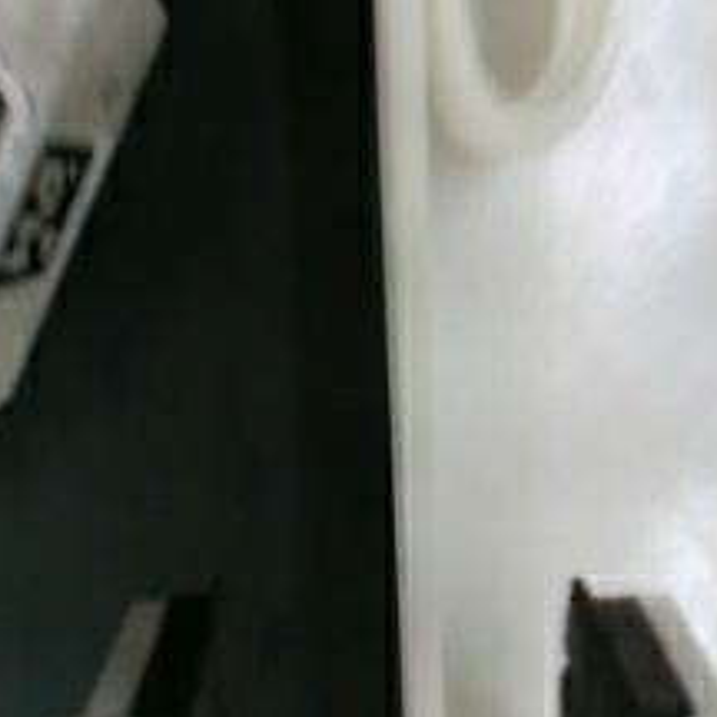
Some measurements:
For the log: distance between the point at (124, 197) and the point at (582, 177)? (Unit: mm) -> 103
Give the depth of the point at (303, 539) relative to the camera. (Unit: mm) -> 128
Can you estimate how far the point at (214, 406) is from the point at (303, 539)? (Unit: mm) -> 28
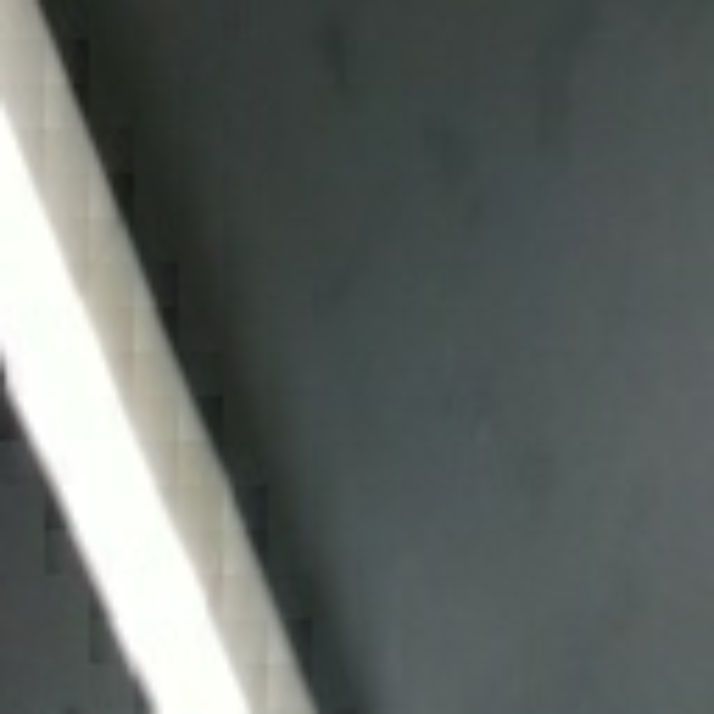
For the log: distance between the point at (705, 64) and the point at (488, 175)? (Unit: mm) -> 53
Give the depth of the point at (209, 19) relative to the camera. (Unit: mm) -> 210
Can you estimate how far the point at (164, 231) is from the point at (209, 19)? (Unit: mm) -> 33
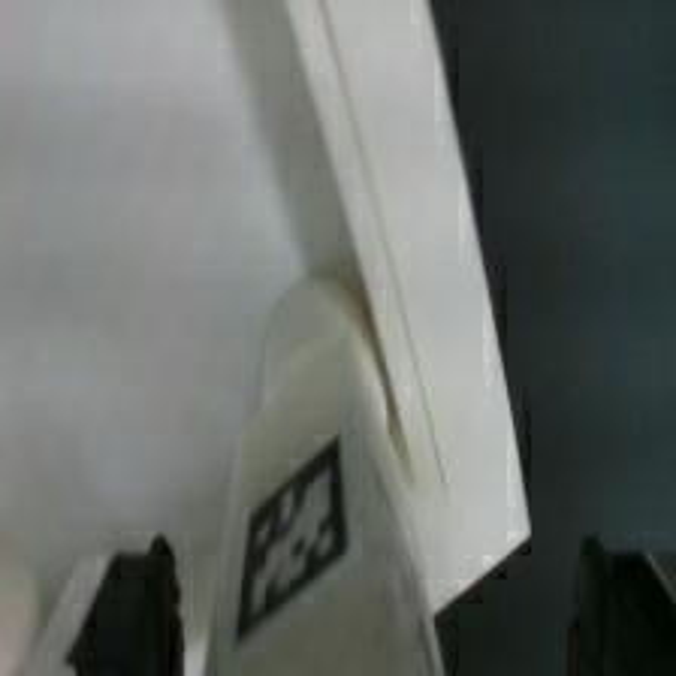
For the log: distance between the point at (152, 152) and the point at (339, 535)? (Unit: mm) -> 85
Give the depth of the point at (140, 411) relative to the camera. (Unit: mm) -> 143
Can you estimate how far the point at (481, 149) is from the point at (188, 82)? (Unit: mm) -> 84
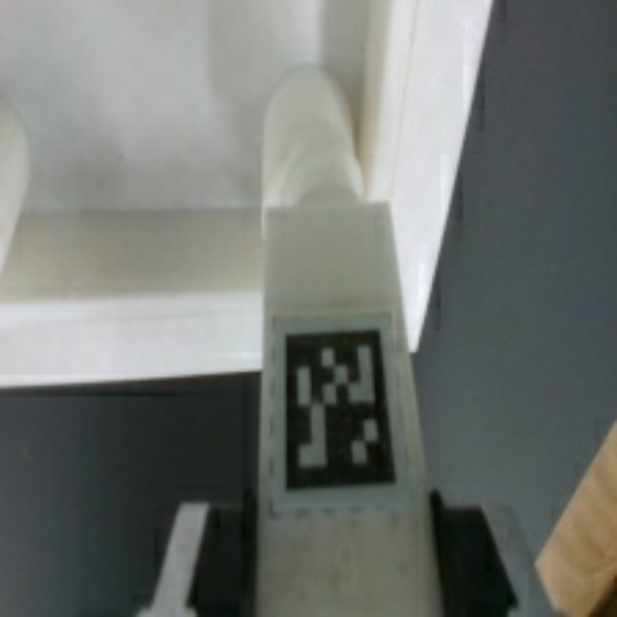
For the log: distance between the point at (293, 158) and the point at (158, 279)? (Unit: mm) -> 68
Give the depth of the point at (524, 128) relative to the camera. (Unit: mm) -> 172
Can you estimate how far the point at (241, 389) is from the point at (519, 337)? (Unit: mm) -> 147
